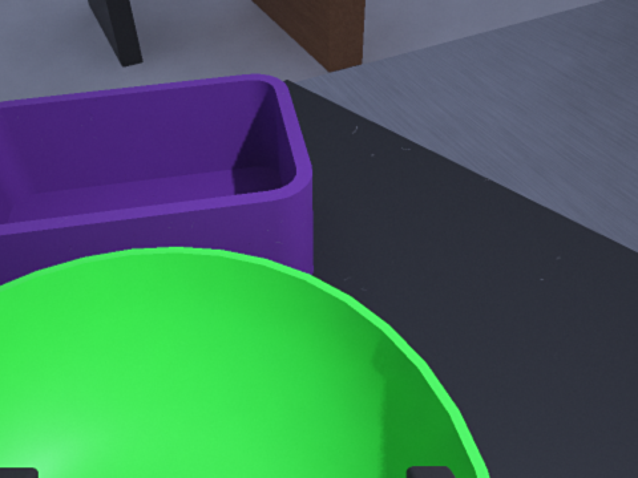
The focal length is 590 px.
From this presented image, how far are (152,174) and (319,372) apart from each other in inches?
7.40

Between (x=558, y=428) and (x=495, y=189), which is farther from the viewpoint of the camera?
(x=495, y=189)

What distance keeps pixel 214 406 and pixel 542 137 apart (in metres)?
0.270

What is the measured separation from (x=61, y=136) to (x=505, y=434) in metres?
0.263

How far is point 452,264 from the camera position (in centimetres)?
30.1

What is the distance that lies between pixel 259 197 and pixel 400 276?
89 millimetres

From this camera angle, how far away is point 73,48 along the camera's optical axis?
1.907 meters

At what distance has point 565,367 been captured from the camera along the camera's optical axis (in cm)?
25.8

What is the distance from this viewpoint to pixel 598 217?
327mm

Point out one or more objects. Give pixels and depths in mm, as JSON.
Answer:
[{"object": "bin", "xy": [120, 171], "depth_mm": 340}]

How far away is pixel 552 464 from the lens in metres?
0.227

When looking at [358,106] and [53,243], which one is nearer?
[53,243]

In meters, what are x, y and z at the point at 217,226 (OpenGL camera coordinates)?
(-0.043, 0.005, -0.247)

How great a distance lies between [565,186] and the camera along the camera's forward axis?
346 mm

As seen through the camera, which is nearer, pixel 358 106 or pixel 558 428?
pixel 558 428

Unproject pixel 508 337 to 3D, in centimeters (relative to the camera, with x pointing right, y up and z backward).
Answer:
(8.3, -4.4, -26.8)

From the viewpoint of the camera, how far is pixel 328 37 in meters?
1.686

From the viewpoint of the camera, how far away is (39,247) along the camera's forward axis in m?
0.237
